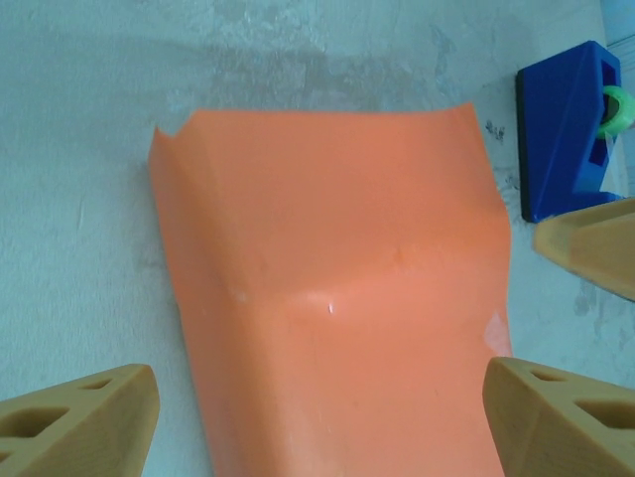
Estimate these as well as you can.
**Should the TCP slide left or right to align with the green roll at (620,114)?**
right

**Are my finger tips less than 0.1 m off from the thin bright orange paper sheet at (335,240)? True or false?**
true

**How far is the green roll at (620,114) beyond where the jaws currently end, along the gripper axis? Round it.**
0.27 m

